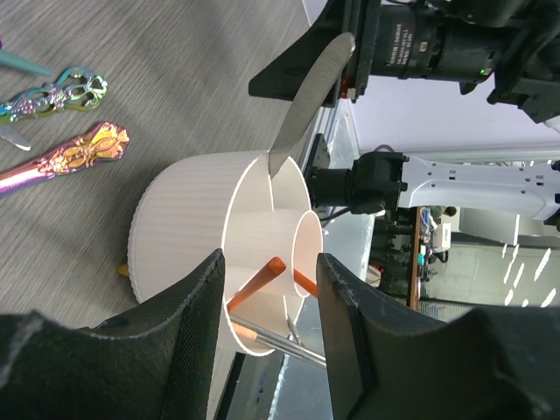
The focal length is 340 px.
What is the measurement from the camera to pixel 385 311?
7.9 centimetres

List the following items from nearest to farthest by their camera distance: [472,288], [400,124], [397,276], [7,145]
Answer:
[7,145] < [400,124] < [397,276] < [472,288]

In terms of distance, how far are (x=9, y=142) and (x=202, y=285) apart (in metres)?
0.153

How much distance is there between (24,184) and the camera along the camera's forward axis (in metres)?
0.182

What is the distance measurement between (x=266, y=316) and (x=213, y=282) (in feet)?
0.556

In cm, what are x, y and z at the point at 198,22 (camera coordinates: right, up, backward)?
(-7.6, 17.4, -31.2)

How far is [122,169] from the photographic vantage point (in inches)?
9.54

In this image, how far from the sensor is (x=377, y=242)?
3470mm

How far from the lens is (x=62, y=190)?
203mm

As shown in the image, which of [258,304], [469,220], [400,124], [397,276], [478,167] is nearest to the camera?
[258,304]

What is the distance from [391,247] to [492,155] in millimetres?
2744

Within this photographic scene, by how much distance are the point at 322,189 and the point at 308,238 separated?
11.02 inches

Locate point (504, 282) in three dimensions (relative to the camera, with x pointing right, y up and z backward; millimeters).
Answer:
(2667, -839, -4057)

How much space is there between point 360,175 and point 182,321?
46.0 centimetres

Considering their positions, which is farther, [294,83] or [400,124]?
[400,124]

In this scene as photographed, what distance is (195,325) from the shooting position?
0.281 feet

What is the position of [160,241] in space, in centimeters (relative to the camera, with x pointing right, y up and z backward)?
(-7.4, -1.8, -21.2)

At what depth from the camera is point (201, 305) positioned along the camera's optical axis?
0.093 meters

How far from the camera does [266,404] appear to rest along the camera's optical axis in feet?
1.478

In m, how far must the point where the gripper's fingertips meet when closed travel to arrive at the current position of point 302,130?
0.085

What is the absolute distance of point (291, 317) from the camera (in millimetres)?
284

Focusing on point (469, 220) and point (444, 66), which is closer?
point (444, 66)

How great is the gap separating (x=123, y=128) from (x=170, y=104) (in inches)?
2.13

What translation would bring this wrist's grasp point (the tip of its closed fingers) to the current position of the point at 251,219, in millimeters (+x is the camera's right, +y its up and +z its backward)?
(-17, 13, -93)

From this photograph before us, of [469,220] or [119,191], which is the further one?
[469,220]

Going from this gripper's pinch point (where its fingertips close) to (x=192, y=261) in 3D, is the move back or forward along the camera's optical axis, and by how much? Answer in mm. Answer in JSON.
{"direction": "forward", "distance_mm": 49}

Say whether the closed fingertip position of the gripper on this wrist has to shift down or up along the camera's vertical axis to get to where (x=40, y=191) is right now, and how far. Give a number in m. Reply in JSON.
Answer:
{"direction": "up", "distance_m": 0.030}
